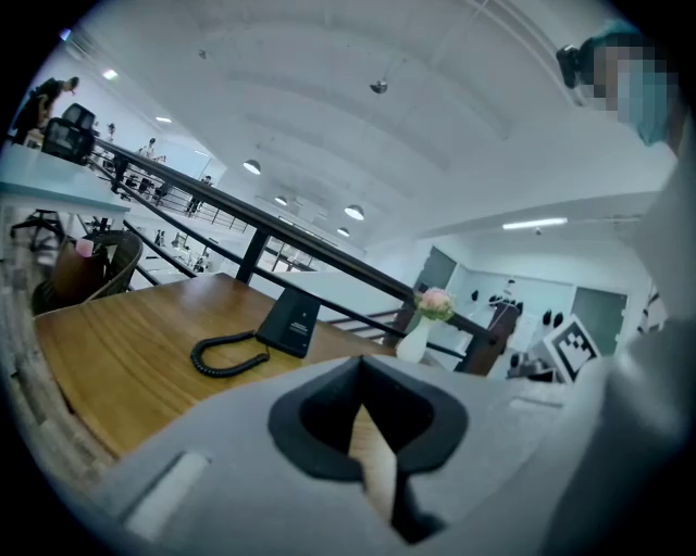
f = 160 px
Prompt: Is the spot at pixel (282, 353) or the spot at pixel (438, 166) the nearer one? Use a full sentence.
Response: Comparing the spot at pixel (282, 353) with the spot at pixel (438, 166), the nearer to the camera is the spot at pixel (282, 353).

Prompt: Which of the spot at pixel (346, 349) or the spot at pixel (294, 317) is the shorter distance from the camera? Use a full sentence.
Response: Measured from the camera, the closer of the spot at pixel (346, 349) and the spot at pixel (294, 317) is the spot at pixel (294, 317).

Prompt: Does the spot at pixel (469, 260) lie beyond 3 m of the camera? Write 1 for yes and 0 for no.
Response: 1

Prompt: I want to know how far the spot at pixel (253, 321) is from the camera. Use a full sentence.
Response: The spot at pixel (253, 321) appears at a camera distance of 0.432 m.

